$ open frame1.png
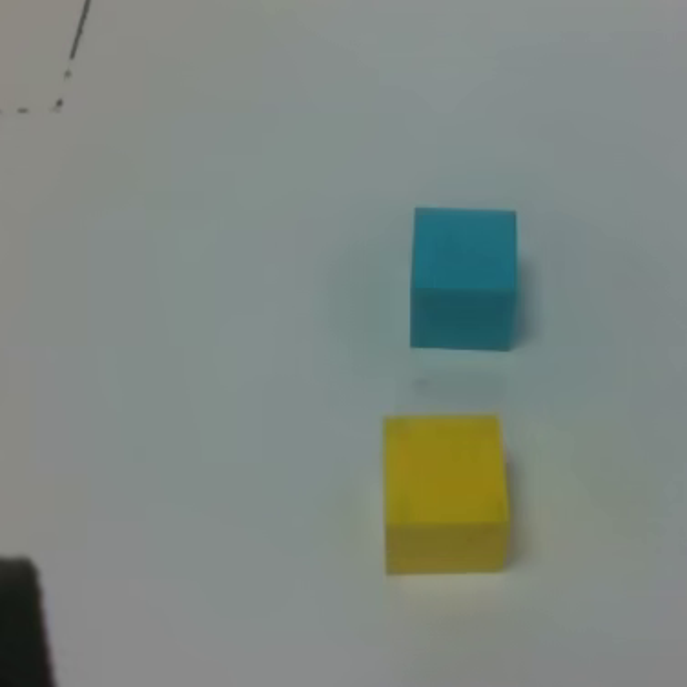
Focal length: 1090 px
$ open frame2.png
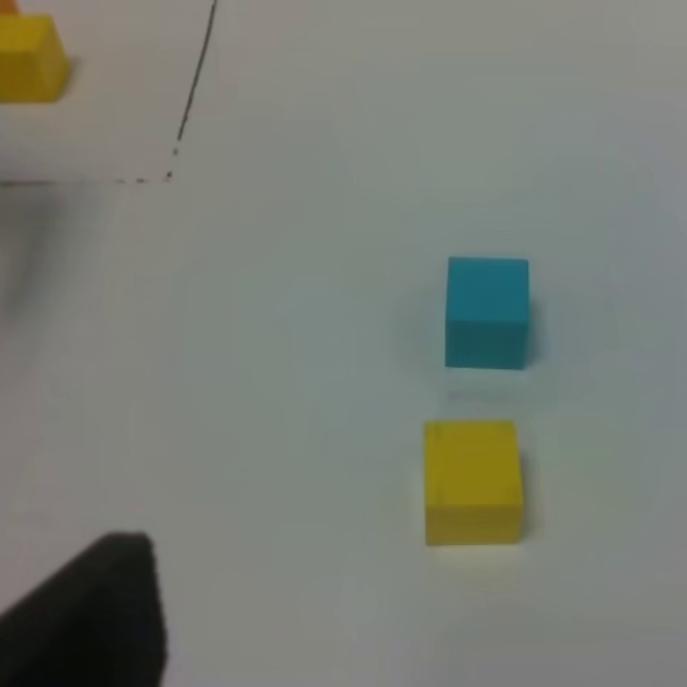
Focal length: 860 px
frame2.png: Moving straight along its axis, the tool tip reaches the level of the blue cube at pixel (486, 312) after twenty-eight centimetres.
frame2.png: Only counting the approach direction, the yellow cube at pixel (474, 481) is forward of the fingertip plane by twenty-one centimetres.
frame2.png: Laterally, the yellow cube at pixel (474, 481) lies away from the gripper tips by two centimetres right.
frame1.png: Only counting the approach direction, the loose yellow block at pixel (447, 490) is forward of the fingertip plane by twenty-one centimetres.
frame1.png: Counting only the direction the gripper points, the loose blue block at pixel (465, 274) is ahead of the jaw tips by twenty-nine centimetres.
